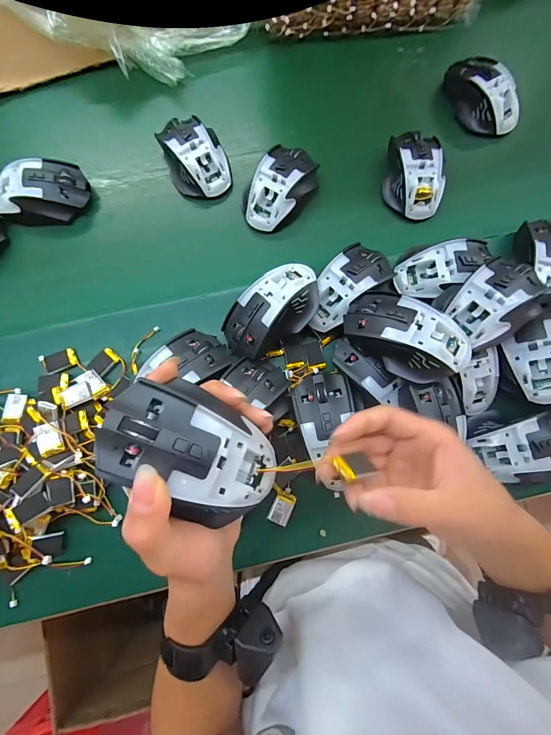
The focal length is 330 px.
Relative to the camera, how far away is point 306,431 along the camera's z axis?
0.312m

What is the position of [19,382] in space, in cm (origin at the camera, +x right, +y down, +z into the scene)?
(-28.8, 1.7, 36.8)

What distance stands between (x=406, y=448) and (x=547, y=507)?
1.160 metres

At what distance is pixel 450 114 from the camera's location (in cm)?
46.1

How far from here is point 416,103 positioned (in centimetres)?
48.0

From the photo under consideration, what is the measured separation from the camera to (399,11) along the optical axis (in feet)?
1.492

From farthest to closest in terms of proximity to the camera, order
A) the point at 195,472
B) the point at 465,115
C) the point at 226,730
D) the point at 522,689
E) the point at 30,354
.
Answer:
1. the point at 465,115
2. the point at 30,354
3. the point at 226,730
4. the point at 522,689
5. the point at 195,472

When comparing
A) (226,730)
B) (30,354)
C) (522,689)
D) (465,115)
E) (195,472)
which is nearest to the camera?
(195,472)

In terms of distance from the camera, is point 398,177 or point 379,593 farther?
point 398,177

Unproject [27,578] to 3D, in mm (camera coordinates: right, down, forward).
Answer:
(-255, 217, 337)

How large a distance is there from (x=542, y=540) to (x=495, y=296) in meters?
0.206

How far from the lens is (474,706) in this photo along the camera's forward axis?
0.208 m

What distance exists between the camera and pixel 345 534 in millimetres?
340

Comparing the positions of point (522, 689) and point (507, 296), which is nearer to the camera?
point (522, 689)

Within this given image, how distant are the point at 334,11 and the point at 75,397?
60.8 cm

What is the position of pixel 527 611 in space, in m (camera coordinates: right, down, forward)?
(0.198, 0.191, 0.257)

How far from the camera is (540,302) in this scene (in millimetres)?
326

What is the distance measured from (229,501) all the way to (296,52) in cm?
63.0

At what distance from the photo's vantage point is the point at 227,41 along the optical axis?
461 mm

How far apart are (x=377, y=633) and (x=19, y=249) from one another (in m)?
0.572

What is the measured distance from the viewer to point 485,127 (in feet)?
1.458

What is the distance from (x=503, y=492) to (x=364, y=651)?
6.81 inches

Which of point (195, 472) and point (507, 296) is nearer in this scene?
point (195, 472)
